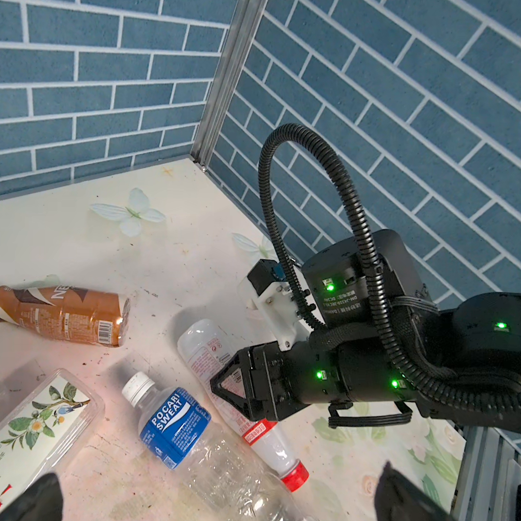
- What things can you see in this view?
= Robot arm, clear bottle, white red-capped container, orange-brown drink container, floral pack, table, brick-patterned walls
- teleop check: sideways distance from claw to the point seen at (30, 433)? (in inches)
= left 6.0
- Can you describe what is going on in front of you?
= A black robot arm with green lights reaches in from the right, its gripper above a light tabletop printed with butterflies and leaves. On the table are a clear bottle with a blue label, a white container with a red cap, an orange-brown drink container and a pack with a floral design. Behind them are walls with a blue brick pattern.
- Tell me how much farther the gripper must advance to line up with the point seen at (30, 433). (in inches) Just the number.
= 5.2
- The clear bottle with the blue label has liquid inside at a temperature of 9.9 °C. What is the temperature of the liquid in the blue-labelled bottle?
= The liquid in the blue-labelled bottle is at 9.9 °C.
